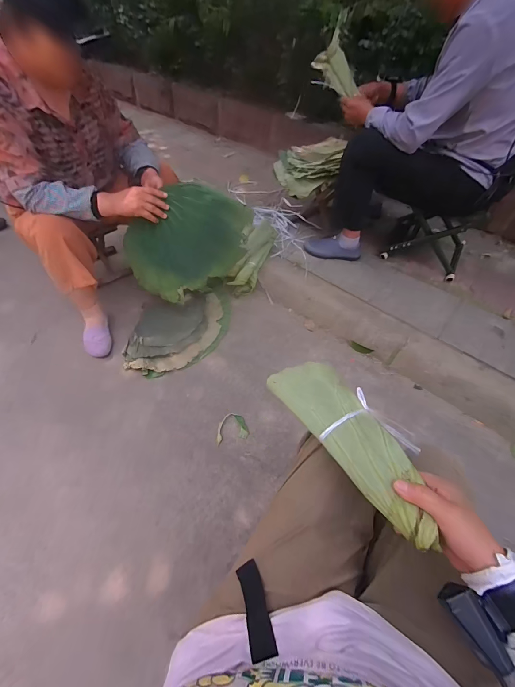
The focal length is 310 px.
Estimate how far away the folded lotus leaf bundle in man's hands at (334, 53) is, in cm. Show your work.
Endpoints: (340, 11), (352, 97)
Actual size ≈ 33.1 cm
Size in the image = √((352 − 340)² + (97 − 11)²) = 87 px
Depth = focal length × actual size / size in the image = 310 × 33.1 / 87 = 117.9 cm
